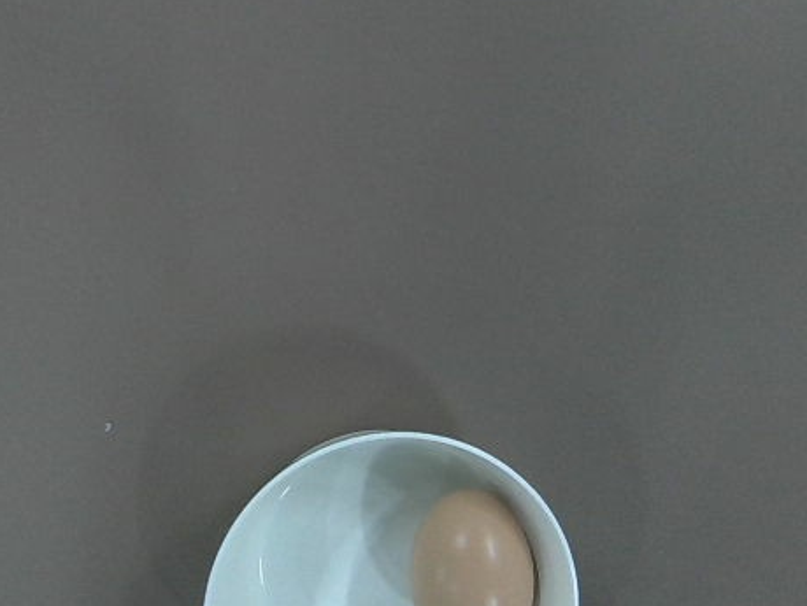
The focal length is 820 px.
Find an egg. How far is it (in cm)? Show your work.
Pixel: (472, 557)
Edges: (413, 577), (534, 577)
Apparent size = 534 - 413 = 121 px
Real size ~ 4.1 cm
Depth = focal length * real size / apparent size = 820 * 4.1 / 121 = 27.8 cm
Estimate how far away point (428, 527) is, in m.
0.28
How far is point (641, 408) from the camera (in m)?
0.31
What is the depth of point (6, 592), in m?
0.30
